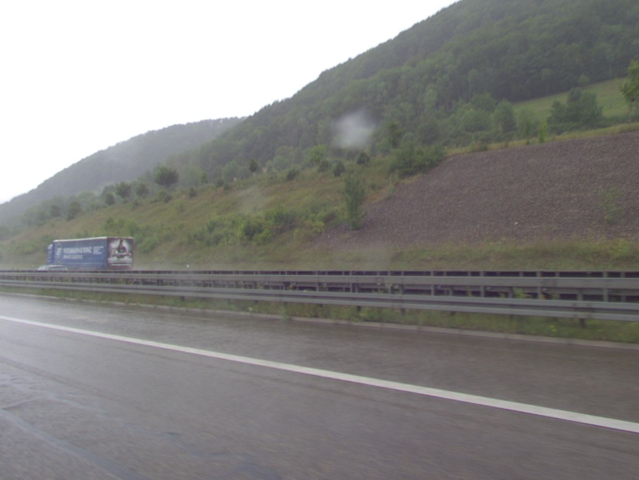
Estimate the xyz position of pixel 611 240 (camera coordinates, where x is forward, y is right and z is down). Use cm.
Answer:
(3096, 1750, 0)

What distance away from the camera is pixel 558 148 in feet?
163

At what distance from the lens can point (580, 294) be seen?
32.1 feet

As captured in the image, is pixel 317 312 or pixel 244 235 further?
pixel 244 235

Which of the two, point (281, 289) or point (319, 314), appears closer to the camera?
point (319, 314)

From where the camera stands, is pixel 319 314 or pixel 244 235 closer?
pixel 319 314

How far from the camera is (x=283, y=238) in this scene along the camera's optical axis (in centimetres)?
5382

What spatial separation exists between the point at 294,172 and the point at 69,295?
56955 mm

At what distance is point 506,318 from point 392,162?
165ft

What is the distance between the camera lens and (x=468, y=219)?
42.0m

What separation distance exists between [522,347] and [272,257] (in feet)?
132

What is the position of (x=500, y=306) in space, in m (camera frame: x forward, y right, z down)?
(10.43, 3.66, 1.30)

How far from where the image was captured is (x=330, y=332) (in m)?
13.2

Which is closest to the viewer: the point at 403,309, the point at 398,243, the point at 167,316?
the point at 403,309

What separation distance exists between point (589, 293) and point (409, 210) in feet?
125

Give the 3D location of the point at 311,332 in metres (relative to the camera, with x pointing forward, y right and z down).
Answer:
(13.77, -0.21, 2.40)

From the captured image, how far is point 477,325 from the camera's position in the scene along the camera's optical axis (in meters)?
10.7

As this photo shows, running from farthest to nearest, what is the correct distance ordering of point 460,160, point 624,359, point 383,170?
1. point 383,170
2. point 460,160
3. point 624,359

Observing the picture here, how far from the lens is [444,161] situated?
5927 cm

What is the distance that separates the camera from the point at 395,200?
52.8 metres

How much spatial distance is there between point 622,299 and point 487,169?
42.9 meters

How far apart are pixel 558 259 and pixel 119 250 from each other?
35.8 m

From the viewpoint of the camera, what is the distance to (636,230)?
31516 mm
